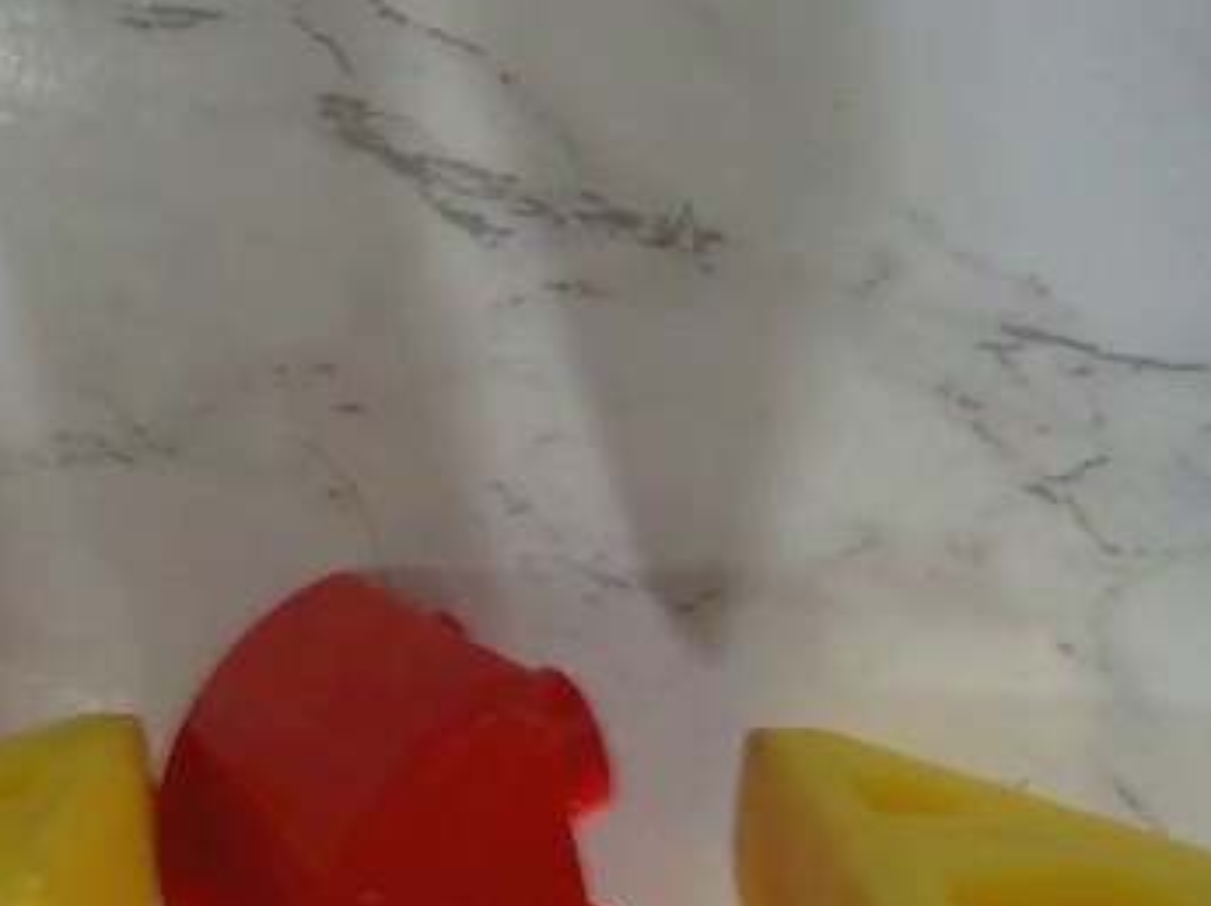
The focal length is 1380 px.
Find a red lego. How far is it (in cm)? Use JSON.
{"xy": [376, 785], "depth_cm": 7.2}
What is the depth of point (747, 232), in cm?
9.4
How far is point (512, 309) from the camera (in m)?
0.097
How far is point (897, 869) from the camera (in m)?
0.069
